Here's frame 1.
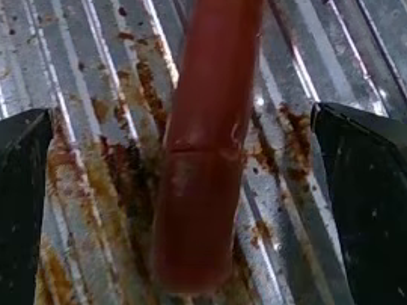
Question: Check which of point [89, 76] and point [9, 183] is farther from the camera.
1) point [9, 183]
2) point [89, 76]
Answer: 2

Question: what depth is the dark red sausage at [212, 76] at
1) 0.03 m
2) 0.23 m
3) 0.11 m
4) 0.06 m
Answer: 3

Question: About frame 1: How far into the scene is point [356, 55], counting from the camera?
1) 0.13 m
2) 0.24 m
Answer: 1

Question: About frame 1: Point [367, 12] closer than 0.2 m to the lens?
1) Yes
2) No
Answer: 1

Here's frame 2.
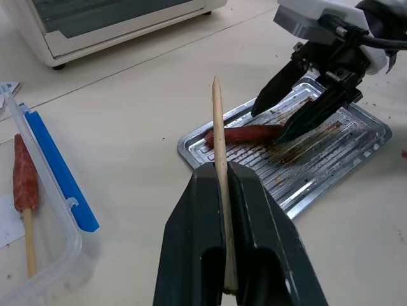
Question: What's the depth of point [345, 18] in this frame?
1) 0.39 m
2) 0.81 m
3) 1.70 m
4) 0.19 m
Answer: 4

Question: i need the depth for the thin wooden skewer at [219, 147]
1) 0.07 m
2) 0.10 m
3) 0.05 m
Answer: 2

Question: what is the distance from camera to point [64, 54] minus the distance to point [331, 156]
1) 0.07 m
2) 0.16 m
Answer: 1

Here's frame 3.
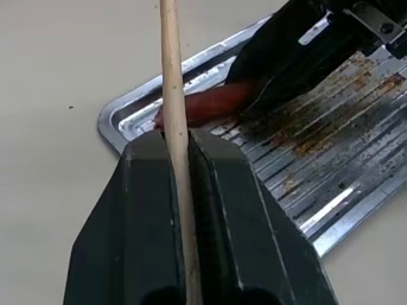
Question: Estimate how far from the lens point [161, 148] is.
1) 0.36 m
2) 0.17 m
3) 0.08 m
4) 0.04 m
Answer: 3

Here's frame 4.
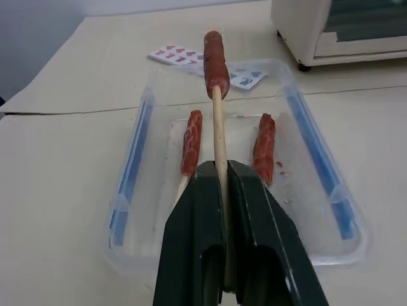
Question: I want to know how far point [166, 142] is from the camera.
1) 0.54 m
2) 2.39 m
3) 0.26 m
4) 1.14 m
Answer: 3

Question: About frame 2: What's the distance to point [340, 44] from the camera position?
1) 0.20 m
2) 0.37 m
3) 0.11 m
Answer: 1

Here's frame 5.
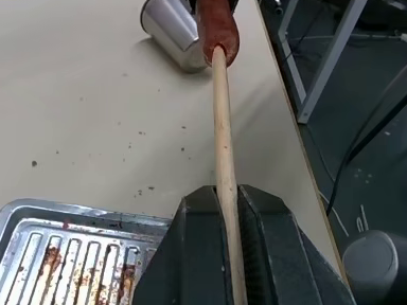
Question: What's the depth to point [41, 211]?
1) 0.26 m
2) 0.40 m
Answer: 1

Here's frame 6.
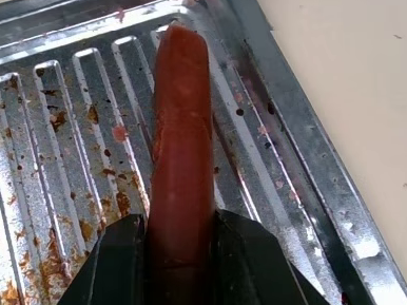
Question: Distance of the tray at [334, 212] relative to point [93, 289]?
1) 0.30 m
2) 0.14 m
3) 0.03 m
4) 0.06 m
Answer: 4

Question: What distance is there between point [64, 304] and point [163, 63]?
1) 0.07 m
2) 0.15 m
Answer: 1

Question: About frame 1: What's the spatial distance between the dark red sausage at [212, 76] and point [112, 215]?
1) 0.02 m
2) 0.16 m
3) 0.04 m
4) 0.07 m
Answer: 3

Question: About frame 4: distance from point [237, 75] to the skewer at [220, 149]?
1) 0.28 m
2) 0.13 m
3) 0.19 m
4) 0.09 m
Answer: 1

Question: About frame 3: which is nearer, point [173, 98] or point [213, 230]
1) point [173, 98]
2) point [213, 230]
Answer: 2

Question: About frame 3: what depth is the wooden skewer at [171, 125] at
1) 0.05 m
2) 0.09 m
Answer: 2

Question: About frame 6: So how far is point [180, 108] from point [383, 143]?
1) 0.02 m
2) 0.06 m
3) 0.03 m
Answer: 2

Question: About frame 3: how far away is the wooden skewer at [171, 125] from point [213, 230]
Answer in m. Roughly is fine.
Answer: 0.03 m

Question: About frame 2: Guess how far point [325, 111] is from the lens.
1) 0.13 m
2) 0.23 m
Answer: 2

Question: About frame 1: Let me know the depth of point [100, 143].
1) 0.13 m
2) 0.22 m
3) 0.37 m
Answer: 1

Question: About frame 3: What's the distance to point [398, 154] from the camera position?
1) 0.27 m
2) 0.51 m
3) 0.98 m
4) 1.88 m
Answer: 1

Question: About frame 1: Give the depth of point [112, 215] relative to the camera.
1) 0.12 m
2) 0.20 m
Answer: 1

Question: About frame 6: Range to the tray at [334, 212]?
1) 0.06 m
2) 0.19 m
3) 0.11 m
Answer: 3

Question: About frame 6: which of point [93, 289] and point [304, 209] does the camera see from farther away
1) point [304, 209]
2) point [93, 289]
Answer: 1

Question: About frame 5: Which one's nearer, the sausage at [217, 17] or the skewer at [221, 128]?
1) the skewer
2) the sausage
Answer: 1

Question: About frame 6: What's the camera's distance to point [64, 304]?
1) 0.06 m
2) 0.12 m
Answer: 1

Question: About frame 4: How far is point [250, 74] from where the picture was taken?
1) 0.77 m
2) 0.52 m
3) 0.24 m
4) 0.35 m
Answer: 4

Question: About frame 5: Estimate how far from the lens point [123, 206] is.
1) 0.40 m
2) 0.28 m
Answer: 2

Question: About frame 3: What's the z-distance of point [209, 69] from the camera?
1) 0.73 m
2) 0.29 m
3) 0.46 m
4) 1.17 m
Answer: 2

